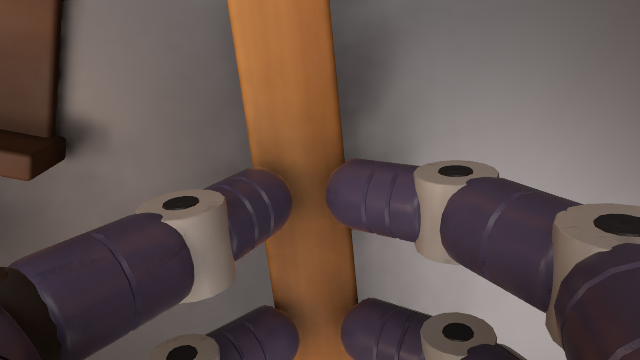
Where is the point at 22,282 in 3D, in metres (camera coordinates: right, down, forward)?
(-0.065, 0.022, 0.111)

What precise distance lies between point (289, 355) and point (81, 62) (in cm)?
15.9

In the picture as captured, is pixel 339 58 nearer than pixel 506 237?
No

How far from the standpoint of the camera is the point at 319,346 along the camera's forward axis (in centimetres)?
21.8

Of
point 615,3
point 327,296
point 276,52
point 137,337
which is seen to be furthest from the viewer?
point 137,337

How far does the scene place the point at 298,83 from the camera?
0.18 metres

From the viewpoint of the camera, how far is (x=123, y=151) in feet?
0.81

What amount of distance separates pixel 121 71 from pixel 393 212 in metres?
0.15

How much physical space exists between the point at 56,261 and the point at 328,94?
10.4 cm

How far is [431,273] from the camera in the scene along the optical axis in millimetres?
273

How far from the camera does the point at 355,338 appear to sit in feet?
0.63

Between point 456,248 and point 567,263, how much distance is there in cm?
3.7

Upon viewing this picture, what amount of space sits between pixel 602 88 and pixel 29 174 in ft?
0.86

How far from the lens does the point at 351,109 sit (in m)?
0.24

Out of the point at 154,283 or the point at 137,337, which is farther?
the point at 137,337

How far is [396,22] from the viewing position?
232 mm

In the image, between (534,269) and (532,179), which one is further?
(532,179)

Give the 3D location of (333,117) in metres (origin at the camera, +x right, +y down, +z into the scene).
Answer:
(0.005, -0.023, 0.187)

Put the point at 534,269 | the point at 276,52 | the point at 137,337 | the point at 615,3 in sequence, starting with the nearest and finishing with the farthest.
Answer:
the point at 534,269, the point at 276,52, the point at 615,3, the point at 137,337

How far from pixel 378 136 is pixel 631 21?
0.13 meters

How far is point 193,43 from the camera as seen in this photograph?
23.2cm

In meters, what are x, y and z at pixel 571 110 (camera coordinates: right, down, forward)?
(0.121, -0.034, 0.247)

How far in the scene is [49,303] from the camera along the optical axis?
0.11 metres
